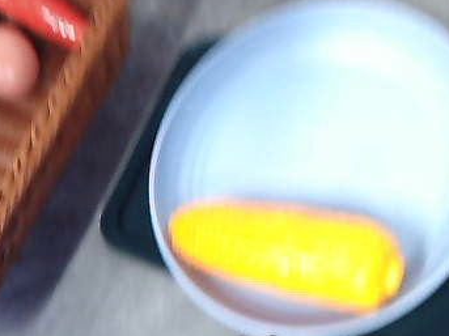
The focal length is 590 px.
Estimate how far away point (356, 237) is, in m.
0.30
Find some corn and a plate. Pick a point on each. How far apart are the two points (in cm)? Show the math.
Corn: at (330, 259), depth ≈ 29.6 cm
Plate: at (342, 102), depth ≈ 37.0 cm
Difference across the image ≈ 9.4 cm
Depth difference = 37.0 − 29.6 = 7.4 cm
Total distance = √(difference across the image² + depth difference²) = √(9.4² + 7.4²) = 12.0 cm
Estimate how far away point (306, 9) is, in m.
0.37
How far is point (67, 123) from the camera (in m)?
0.38
